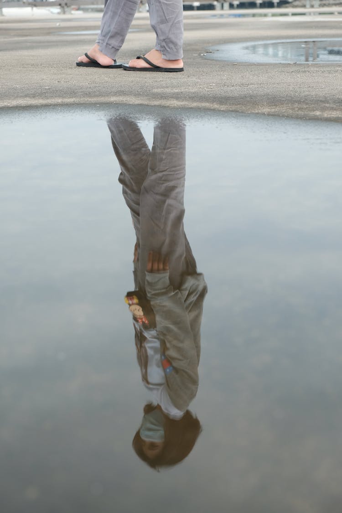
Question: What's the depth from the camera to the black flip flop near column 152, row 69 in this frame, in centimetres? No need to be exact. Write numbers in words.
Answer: four hundred fifty-four centimetres

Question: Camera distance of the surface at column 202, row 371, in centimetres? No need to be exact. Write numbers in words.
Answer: one hundred sixty-four centimetres

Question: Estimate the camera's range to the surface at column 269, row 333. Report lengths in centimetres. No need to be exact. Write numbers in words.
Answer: one hundred seventy-three centimetres

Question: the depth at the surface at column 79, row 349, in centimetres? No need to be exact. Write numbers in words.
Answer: one hundred seventy-one centimetres

